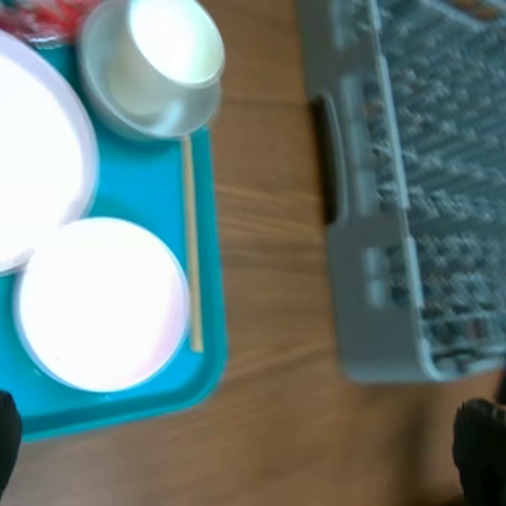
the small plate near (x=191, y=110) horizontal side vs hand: Left
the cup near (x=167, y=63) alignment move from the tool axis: Left by 0.051 m / up by 0.051 m
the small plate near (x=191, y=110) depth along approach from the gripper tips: 0.320 m
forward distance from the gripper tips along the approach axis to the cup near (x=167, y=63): 0.285 m
